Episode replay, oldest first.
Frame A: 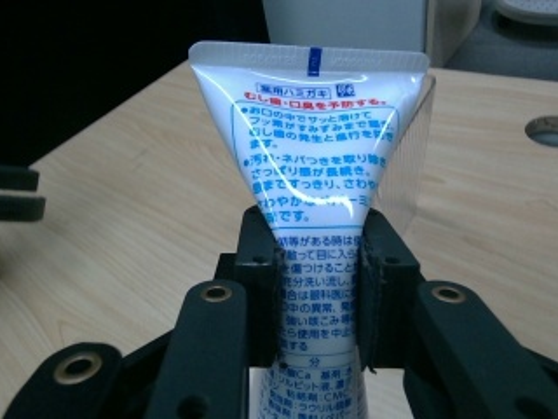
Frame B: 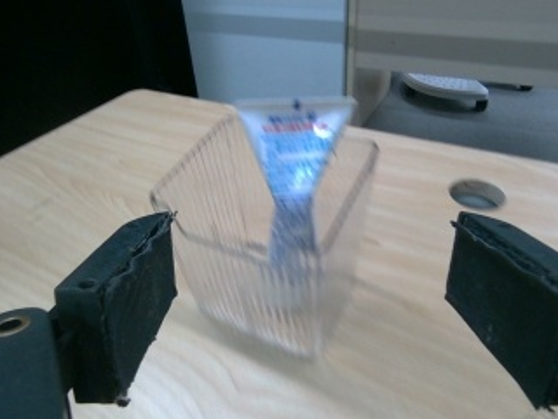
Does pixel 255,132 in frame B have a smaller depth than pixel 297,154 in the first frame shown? No
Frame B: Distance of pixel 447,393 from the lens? 224 millimeters
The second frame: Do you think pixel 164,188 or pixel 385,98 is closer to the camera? Pixel 164,188
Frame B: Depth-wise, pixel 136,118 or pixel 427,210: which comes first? Pixel 427,210
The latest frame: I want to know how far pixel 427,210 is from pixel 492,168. 105 millimeters
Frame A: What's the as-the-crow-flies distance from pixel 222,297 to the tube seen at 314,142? 45 millimeters
